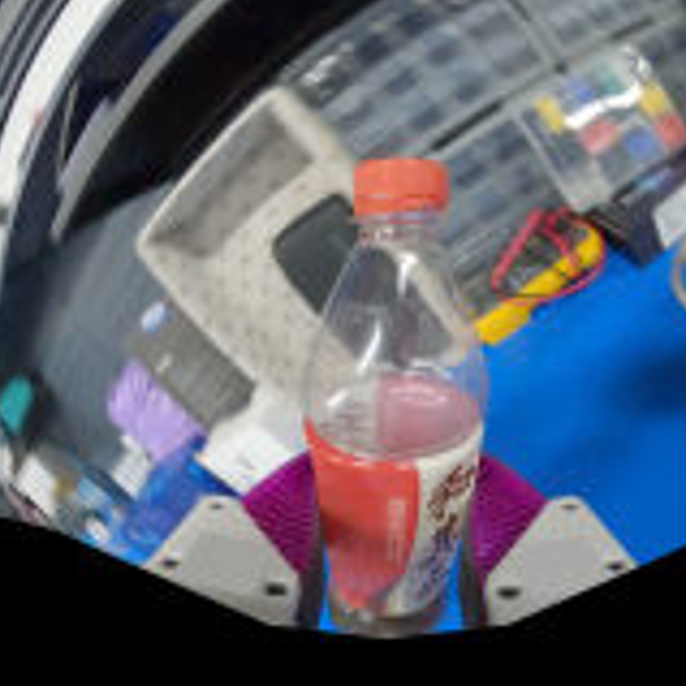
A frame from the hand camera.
The camera sees the point at 597,222 at a depth of 31.2 centimeters.
Along the camera's viewing axis, the bottle near 399,420 is 9.1 centimeters out.
Of the point at 403,459 and the point at 584,226, the shallower in depth is the point at 403,459.
The point at 575,567 is at a depth of 6.2 centimeters.
